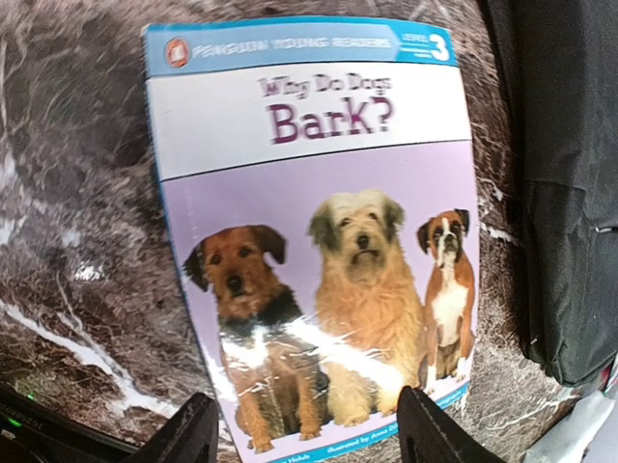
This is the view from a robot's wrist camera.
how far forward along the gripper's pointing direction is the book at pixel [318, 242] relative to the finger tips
64 mm
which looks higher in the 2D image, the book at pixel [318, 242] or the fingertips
the book at pixel [318, 242]
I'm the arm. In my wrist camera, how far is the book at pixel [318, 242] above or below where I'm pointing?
up: 26 mm
